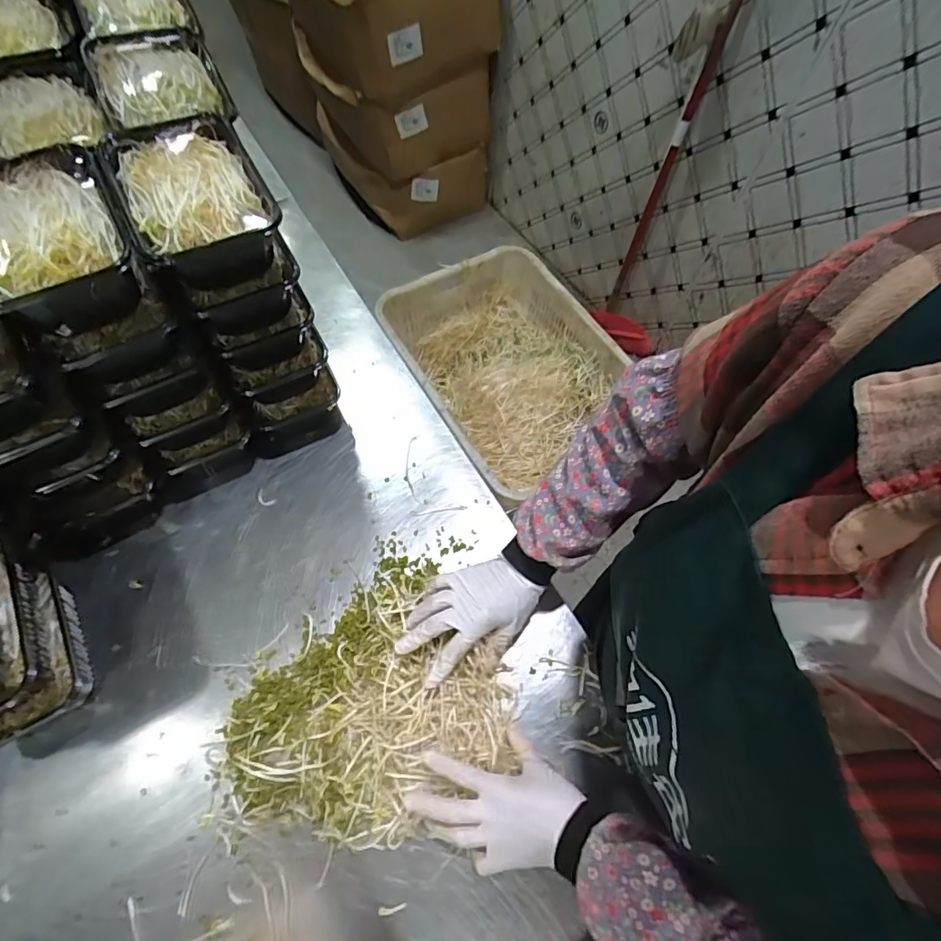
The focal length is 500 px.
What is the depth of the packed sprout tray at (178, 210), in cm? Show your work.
Opposite edges: (163, 126), (235, 285)
Real size ≈ 16.9 cm
Size in pixels = √((235 − 163)² + (285 − 126)²) = 175 px
Distance = focal length × real size / size in pixels = 500 × 16.9 / 175 = 48.3 cm
